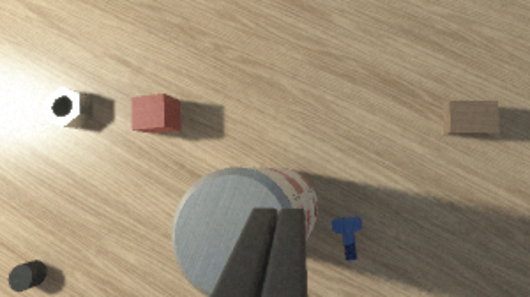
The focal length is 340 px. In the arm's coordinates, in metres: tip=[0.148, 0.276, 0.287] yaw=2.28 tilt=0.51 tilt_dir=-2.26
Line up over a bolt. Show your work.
Bolt: at (348, 236)
Spot straight below the gripper: (328, 187)
Gap right in the image ≈ 0.017 m
Gap up in the image ≈ -0.036 m
Image right, in the arm's axes = (cos(yaw), sin(yaw)) = (cos(2.28), sin(2.28)) = (-0.651, 0.759)
Image up, in the arm's axes = (-sin(yaw), cos(yaw)) = (-0.759, -0.651)
Move = gap right × image right + gap up × image up = 0.017 × (-0.651, 0.759) + (-0.036) × (-0.759, -0.651) = (0.016, 0.036) m
Target = tip + move = (0.148, 0.276) + (0.016, 0.036) = (0.164, 0.312) m
Distance to move = √(0.016² + 0.036²) = 0.039 m
Lined up before the move (within 0.02 m)? 0.039 ≥ 0.02, so no
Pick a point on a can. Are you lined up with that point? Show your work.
Can: at (225, 214)
Spot straight below the gripper: (328, 187)
Gap right in the image ≈ -0.044 m
Gap up in the image ≈ -0.008 m
Image right, in the arm's axes = (cos(yaw), sin(yaw)) = (cos(2.28), sin(2.28)) = (-0.651, 0.759)
Image up, in the arm's axes = (-sin(yaw), cos(yaw)) = (-0.759, -0.651)
Move = gap right × image right + gap up × image up = -0.044 × (-0.651, 0.759) + (-0.008) × (-0.759, -0.651) = (0.035, -0.028) m
Target = tip + move = (0.148, 0.276) + (0.035, -0.028) = (0.183, 0.248) m
Distance to move = √(0.035² + (-0.028)²) = 0.045 m
Lined up (within 0.02 m)? 0.045 ≥ 0.02, so no
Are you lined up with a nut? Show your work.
Nut: at (62, 103)
Spot straight below the gripper: (328, 187)
Gap right in the image ≈ -0.248 m
Gap up in the image ≈ 0.069 m
Image right, in the arm's axes = (cos(yaw), sin(yaw)) = (cos(2.28), sin(2.28)) = (-0.651, 0.759)
Image up, in the arm's axes = (-sin(yaw), cos(yaw)) = (-0.759, -0.651)
Move = gap right × image right + gap up × image up = -0.248 × (-0.651, 0.759) + 0.069 × (-0.759, -0.651) = (0.109, -0.233) m
Target = tip + move = (0.148, 0.276) + (0.109, -0.233) = (0.257, 0.043) m
Distance to move = √(0.109² + (-0.233)²) = 0.257 m
Lined up (within 0.02 m)? 0.257 ≥ 0.02, so no
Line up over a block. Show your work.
Block: at (470, 117)
Spot straight below the gripper: (328, 187)
Gap right in the image ≈ 0.111 m
Gap up in the image ≈ 0.057 m
Image right, in the arm's axes = (cos(yaw), sin(yaw)) = (cos(2.28), sin(2.28)) = (-0.651, 0.759)
Image up, in the arm's axes = (-sin(yaw), cos(yaw)) = (-0.759, -0.651)
Move = gap right × image right + gap up × image up = 0.111 × (-0.651, 0.759) + 0.057 × (-0.759, -0.651) = (-0.116, 0.047) m
Target = tip + move = (0.148, 0.276) + (-0.116, 0.047) = (0.032, 0.323) m
Distance to move = √((-0.116)² + 0.047²) = 0.125 m
Lined up before the move (within 0.02 m)? 0.125 ≥ 0.02, so no
